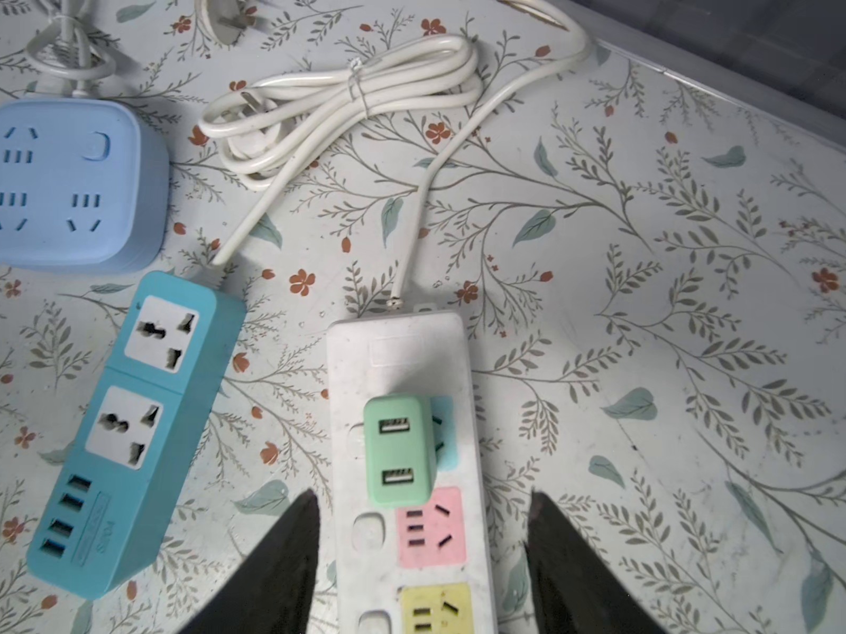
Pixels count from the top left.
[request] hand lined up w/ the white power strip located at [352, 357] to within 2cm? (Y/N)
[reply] N.
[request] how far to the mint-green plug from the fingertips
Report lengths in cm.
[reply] 4.9cm.
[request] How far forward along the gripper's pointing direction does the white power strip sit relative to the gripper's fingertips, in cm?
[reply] 10.1cm.
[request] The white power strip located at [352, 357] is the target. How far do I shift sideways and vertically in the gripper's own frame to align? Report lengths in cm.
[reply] 3.7cm left / 2.2cm down.
